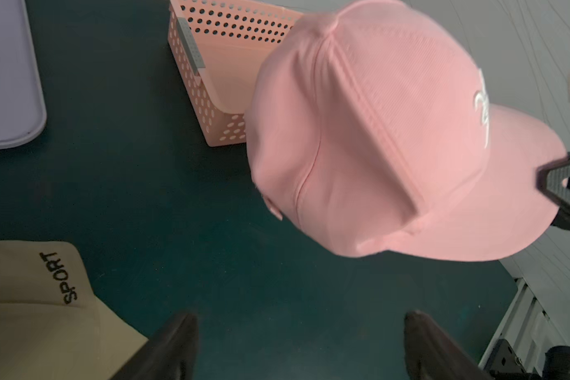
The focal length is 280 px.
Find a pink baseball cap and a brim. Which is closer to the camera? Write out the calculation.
Pink baseball cap: at (390, 162), depth ≈ 14.0 cm
Brim: at (506, 213), depth ≈ 19.5 cm
Comparison: 14.0 < 19.5
Closer: pink baseball cap
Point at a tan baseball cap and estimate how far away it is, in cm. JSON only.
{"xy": [17, 342], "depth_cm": 17.4}
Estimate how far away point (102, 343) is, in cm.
21.9
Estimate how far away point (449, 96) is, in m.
0.142
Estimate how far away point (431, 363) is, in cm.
7.7
